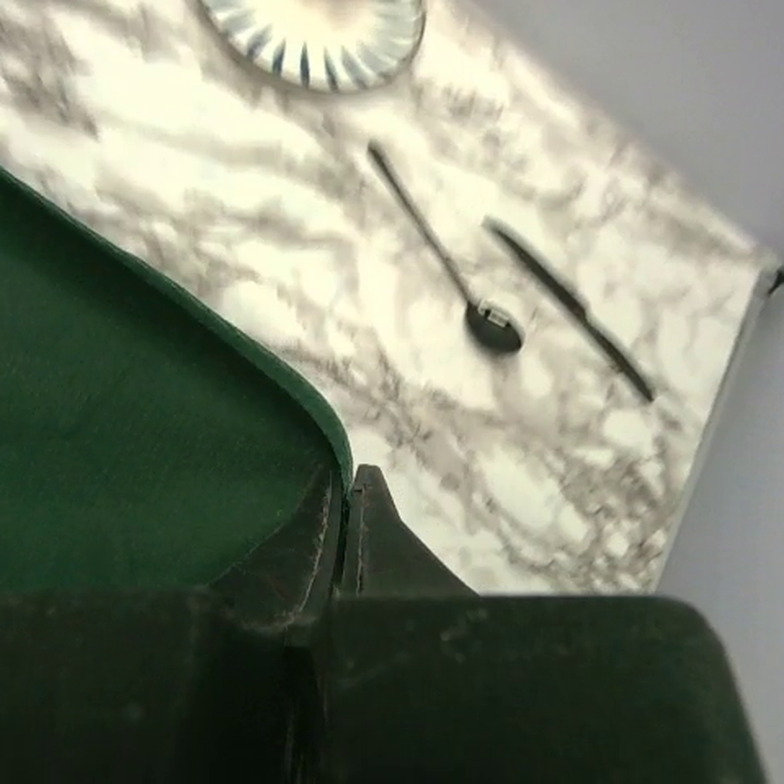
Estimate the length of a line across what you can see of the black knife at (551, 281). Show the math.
Actual size ≈ 21.2 cm
Edge pixels: (493, 219), (654, 392)
Size in pixels = √((654 − 493)² + (392 − 219)²) = 236 px
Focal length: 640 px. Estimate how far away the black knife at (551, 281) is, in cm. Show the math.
Distance = focal length × actual size / size in pixels = 640 × 21.2 / 236 = 57.5 cm
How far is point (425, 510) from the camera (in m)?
0.480
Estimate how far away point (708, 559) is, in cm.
54.0
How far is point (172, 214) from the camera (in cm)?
46.8
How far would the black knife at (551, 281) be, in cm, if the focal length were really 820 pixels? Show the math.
Distance = focal length × actual size / size in pixels = 820 × 21.2 / 236 = 73.7 cm
